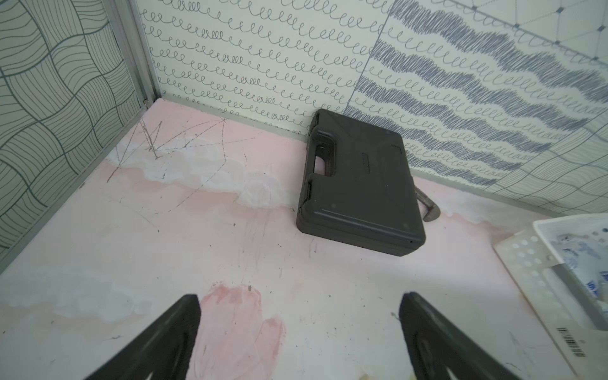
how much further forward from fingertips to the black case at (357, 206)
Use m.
0.197

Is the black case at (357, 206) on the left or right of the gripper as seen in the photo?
right

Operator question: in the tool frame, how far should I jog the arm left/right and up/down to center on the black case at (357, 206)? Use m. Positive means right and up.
[0.083, -0.076]

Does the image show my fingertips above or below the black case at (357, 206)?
below

